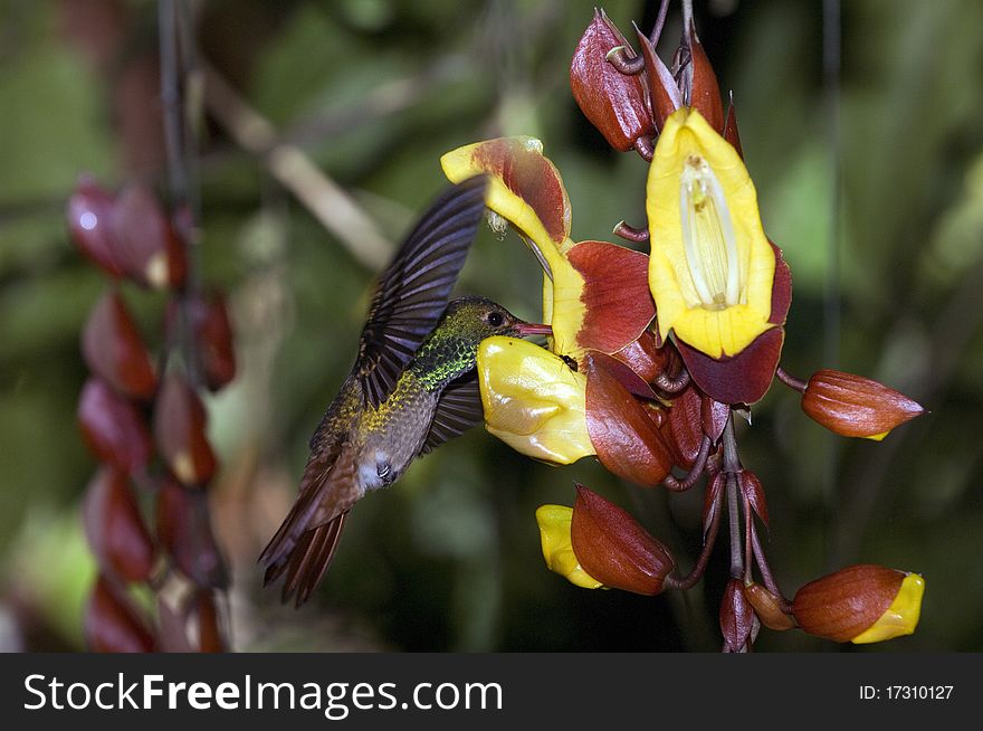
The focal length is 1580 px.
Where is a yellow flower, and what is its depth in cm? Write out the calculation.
Pixel: (706, 239)
Opposite edges: (684, 107), (726, 355)
Apparent size = √((726 − 684)² + (355 − 107)²) = 252 px
True size ≈ 4.4 cm
Distance = focal length × true size ÷ apparent size = 1580 × 4.4 ÷ 252 = 27.6 cm
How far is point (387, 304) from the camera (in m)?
0.273
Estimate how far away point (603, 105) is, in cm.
29.1
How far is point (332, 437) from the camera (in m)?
0.304
